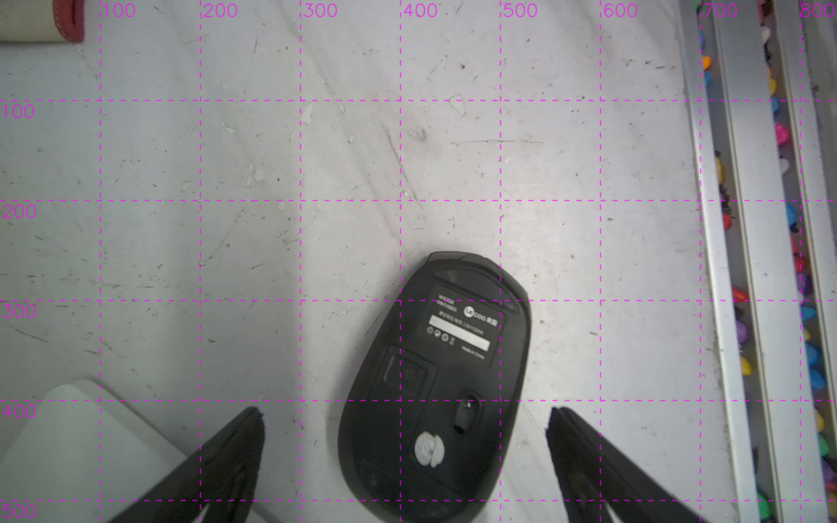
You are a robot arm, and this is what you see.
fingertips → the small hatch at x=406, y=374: 2 cm
